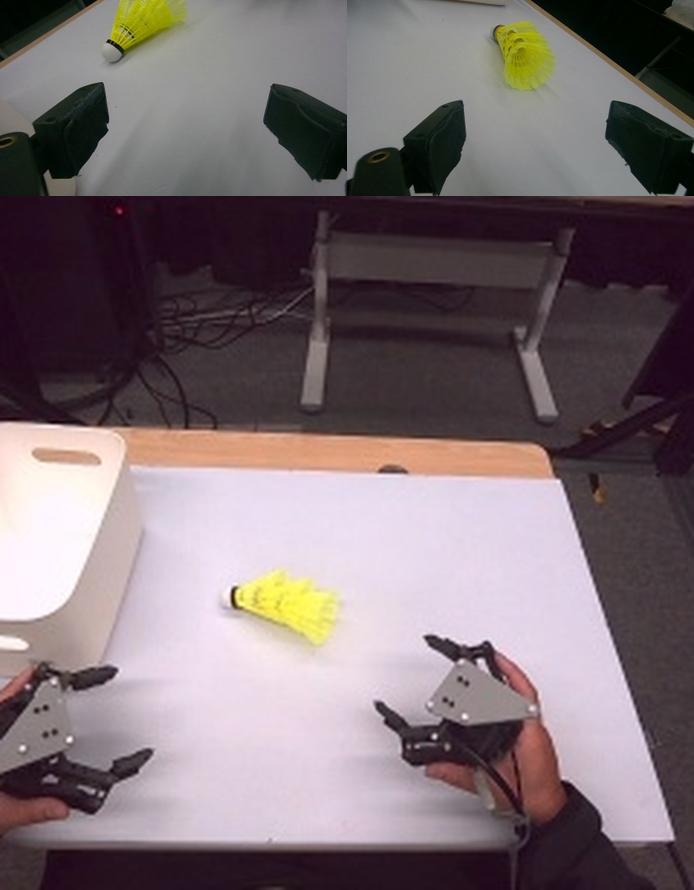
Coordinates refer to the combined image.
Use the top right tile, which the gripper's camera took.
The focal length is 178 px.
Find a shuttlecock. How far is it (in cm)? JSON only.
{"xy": [523, 55], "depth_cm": 24.6}
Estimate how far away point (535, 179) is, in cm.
15.6
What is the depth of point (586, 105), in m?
0.259
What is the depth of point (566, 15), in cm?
138.8
